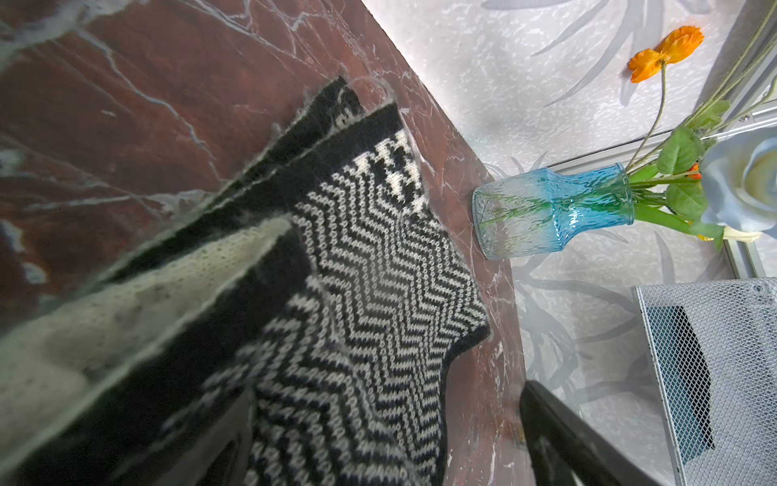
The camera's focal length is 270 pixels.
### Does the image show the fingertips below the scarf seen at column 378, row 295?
Yes

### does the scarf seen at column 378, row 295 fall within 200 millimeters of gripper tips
Yes

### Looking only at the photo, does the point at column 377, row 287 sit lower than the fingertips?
No

